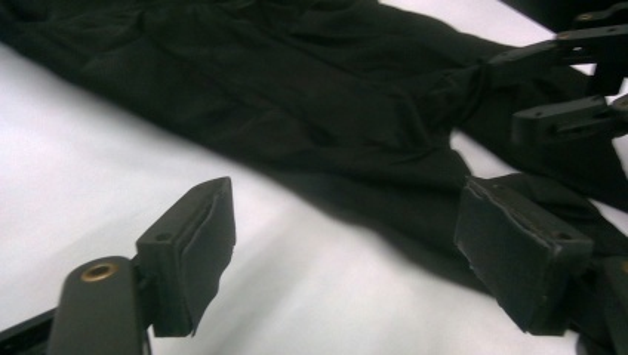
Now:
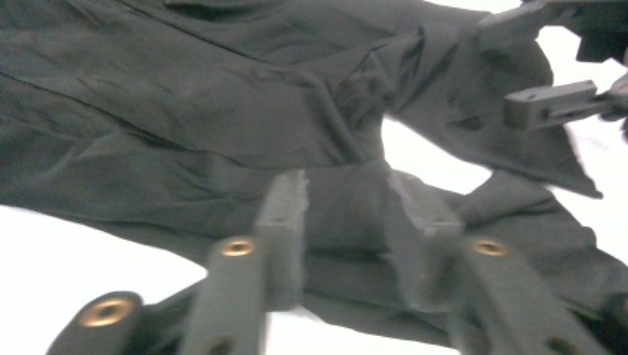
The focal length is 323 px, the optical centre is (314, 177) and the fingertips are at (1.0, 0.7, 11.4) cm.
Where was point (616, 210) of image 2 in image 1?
out of view
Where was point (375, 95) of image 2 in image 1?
[451, 106]
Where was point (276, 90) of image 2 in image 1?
[372, 98]
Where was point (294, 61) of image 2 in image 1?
[385, 79]
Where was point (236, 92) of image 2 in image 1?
[344, 97]
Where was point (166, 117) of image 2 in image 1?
[299, 109]
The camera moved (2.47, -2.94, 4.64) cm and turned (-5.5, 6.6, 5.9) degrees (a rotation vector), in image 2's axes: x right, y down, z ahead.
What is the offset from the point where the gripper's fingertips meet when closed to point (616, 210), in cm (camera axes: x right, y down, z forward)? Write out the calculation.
Same point in image 1: out of view, so can't triangulate
Estimated depth ≈ 20.9 cm
Right of the camera ≈ 19.8 cm
Down from the camera ≈ 2.2 cm
Offset = (right, down, depth) - fingertips = (19.8, 2.2, 20.9) - (1.0, 0.7, 11.4) = (18.8, 1.5, 9.5) cm
If I closed now, would that point be between the fingertips? no
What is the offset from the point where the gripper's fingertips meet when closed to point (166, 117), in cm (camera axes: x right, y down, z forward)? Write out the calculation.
Same point in image 1: (299, 109)
Lens distortion: small
Corrected for the turn = (299, 109) rotated by (5.5, -6.6, -5.9) degrees = (252, 79)
Parallax in x = 252 - 166 = 86 px
Pixels from centre = 252 - 314 = -62 px
Depth = (focal length · move right - pixels from centre · move ahead) / parallax = (323 · 2.47 - (-62) · 4.64) / 86 = (797.81 - (-287.68)) / 86 = 1085.49 / 86 = 12.6 cm
Right of the camera = (x - centre x) · depth / focal length = (166 - 314) · 12.6 / 323 = -5.8 cm
Down from the camera = (y - centre y) · depth / focal length = (117 - 177) · 12.6 / 323 = -2.3 cm
Offset = (right, down, depth) - fingertips = (-5.8, -2.3, 12.6) - (1.0, 0.7, 11.4) = (-6.8, -3.0, 1.2) cm
If I closed now, would that point be between the fingertips? no
